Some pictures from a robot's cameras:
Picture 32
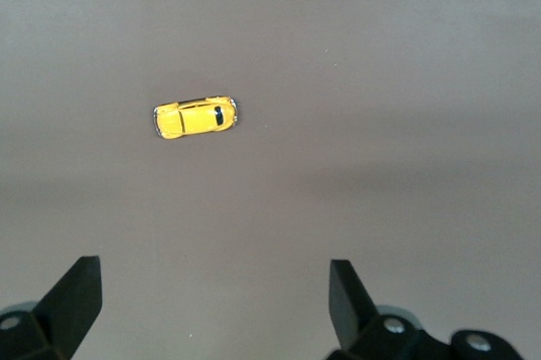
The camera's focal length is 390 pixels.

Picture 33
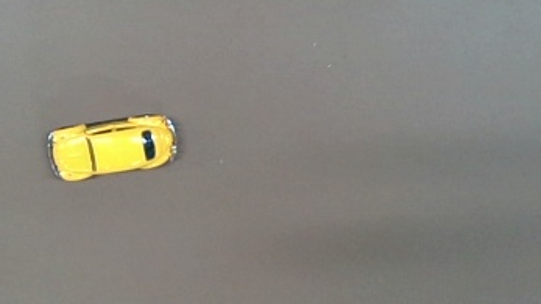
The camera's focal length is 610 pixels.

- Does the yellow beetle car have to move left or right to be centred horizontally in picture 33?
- right
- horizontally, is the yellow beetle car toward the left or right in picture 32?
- left
